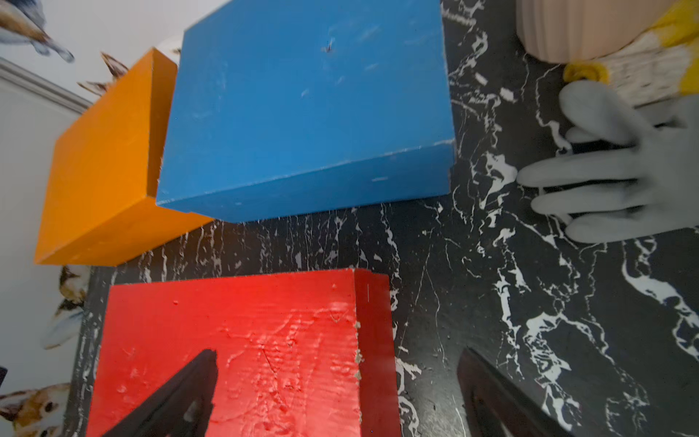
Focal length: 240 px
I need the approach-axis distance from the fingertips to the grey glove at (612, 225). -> 11.4 centimeters
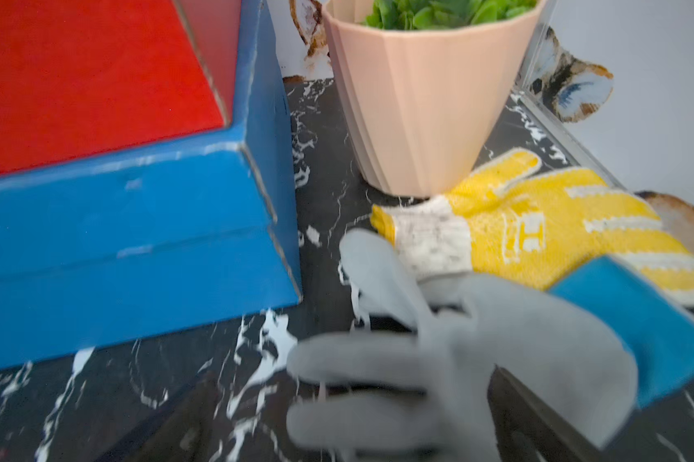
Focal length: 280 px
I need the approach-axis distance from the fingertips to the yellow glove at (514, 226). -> 10.4 centimeters
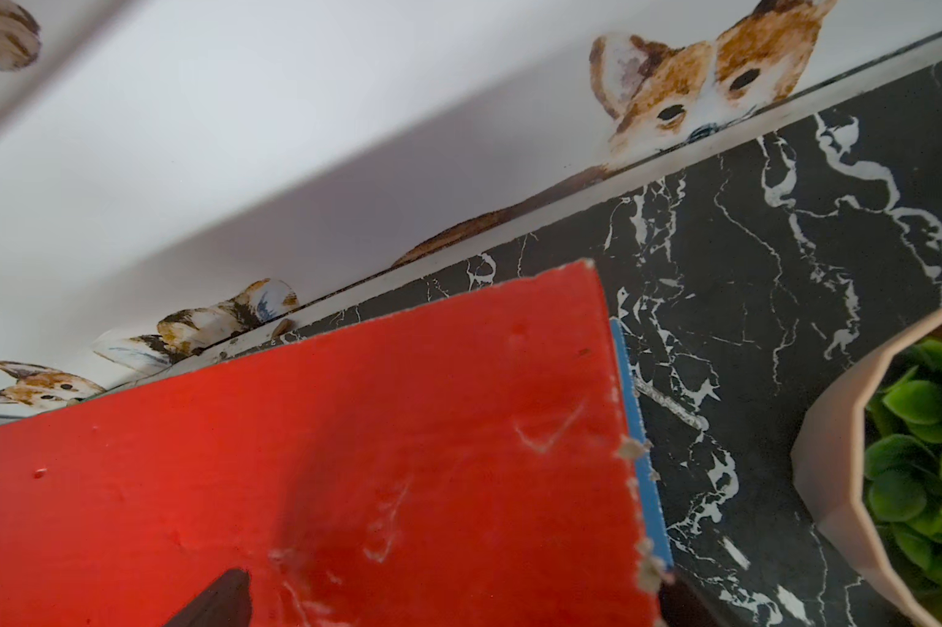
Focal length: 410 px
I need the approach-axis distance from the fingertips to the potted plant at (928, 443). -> 6.6 centimeters
